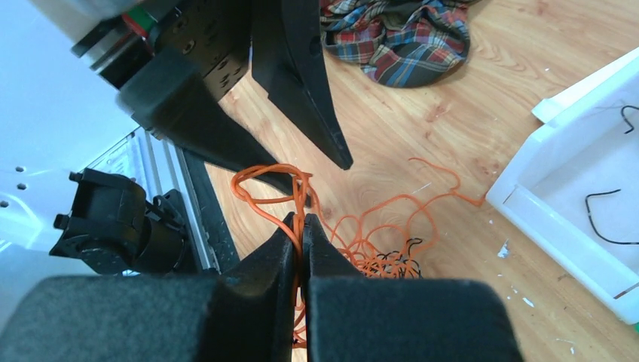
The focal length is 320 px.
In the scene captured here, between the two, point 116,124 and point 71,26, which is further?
point 116,124

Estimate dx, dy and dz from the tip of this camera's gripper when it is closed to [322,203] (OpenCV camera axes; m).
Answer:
(0.013, 0.008, 0.223)

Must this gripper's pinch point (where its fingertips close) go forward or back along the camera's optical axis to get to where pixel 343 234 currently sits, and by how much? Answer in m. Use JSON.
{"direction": "forward", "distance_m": 0.193}

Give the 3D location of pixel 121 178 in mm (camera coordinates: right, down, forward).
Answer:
(-198, -1, 328)

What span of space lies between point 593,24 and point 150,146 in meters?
0.64

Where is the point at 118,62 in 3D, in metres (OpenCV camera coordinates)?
(-0.057, -0.033, 0.092)

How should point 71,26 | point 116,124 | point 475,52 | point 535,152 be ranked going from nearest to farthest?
point 71,26, point 535,152, point 475,52, point 116,124

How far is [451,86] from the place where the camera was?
14.89 inches

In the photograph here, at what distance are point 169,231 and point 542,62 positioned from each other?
1.519 ft

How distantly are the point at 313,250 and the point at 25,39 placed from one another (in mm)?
580

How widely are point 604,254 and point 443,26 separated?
29.8 cm

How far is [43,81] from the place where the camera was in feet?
1.61

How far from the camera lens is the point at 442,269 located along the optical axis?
288 millimetres

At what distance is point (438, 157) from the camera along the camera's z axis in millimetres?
342

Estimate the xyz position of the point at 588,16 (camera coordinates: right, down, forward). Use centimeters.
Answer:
(29.7, -17.7, 35.1)

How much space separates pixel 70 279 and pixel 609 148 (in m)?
0.37

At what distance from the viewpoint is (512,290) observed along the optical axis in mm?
261

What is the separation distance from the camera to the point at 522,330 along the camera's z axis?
0.25m

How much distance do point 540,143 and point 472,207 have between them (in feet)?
0.30

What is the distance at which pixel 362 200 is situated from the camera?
13.90 inches

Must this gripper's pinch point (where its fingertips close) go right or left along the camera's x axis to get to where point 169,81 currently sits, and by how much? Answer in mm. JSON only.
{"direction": "left", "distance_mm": 35}

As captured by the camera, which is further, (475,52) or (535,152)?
(475,52)

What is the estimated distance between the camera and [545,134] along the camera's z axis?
0.760ft

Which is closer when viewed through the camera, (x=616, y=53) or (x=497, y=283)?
(x=497, y=283)

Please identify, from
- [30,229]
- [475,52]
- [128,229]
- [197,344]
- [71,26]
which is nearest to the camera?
[197,344]

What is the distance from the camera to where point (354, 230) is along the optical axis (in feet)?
1.11

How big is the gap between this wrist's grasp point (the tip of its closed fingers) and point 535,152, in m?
0.19
